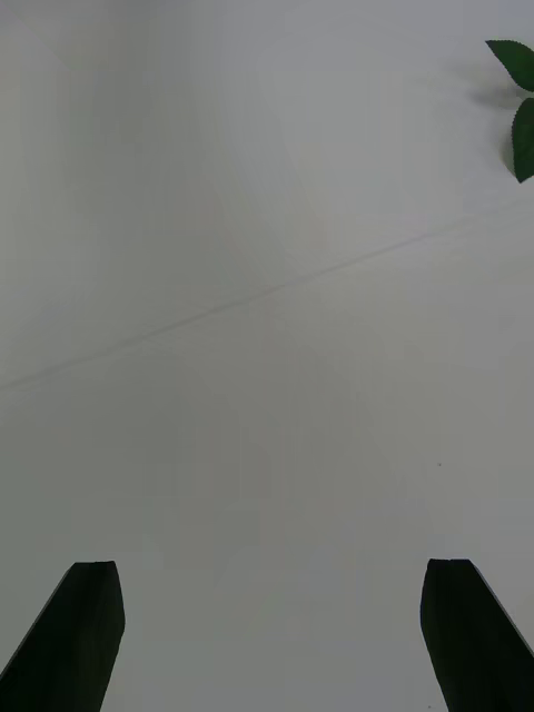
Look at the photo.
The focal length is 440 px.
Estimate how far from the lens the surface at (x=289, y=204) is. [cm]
The camera is 36.5 centimetres from the surface at (x=289, y=204).
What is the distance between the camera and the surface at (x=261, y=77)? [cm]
Maybe 42.4 centimetres.
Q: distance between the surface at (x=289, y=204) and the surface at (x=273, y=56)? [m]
They're about 0.187 metres apart.
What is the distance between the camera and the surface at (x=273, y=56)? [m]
Somewhere near 0.434 metres.
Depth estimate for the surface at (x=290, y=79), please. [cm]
Maybe 41.9 centimetres.
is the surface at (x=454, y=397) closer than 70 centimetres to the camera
Yes
